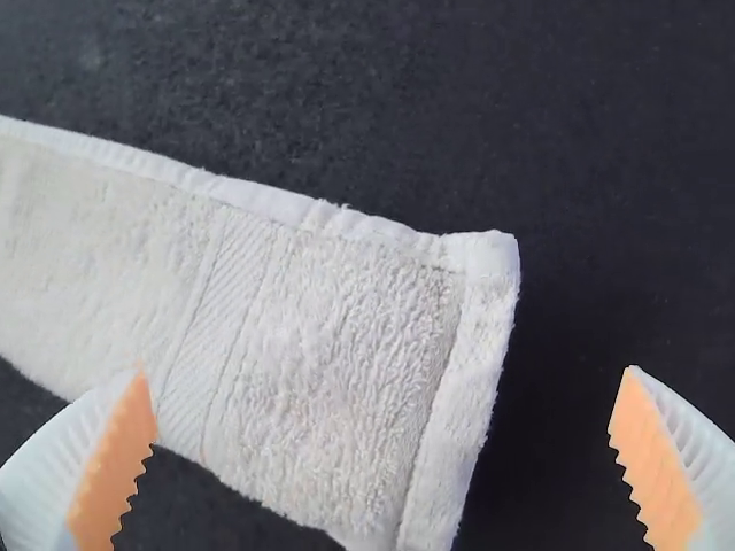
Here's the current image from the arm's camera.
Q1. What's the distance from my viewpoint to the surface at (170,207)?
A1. approx. 207 millimeters

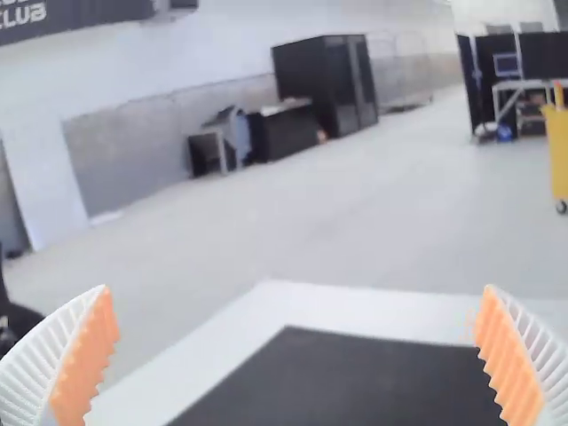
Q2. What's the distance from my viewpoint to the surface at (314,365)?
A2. approx. 1026 millimeters

